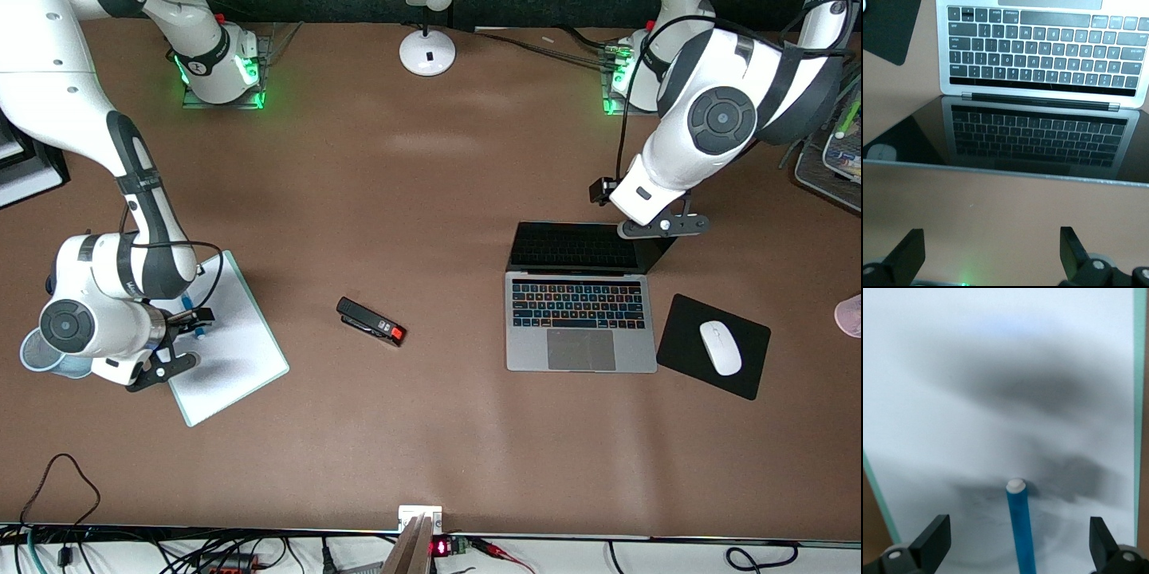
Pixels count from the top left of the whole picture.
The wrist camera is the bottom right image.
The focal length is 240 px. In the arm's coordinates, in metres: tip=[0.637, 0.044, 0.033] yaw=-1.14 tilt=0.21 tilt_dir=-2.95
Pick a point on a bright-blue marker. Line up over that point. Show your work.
Bright-blue marker: pixel (1020, 530)
Going straight down, the gripper lands at: (1025, 503)
Gap right in the picture ≈ -0.005 m
Gap up in the picture ≈ -0.024 m
Picture right, in the arm's axes = (cos(yaw), sin(yaw)) = (cos(-1.14), sin(-1.14)) = (0.418, -0.909)
Picture up, in the arm's axes = (-sin(yaw), cos(yaw)) = (0.909, 0.418)
Move = gap right × picture right + gap up × picture up = -0.005 × (0.418, -0.909) + (-0.024) × (0.909, 0.418) = (-0.024, -0.005) m
Target = tip + move = (0.637, 0.044) + (-0.024, -0.005) = (0.613, 0.039) m
Length of the move = √((-0.024)² + (-0.005)²) = 0.025 m
Lined up already (within 0.02 m)? 0.025 ≥ 0.02, so no
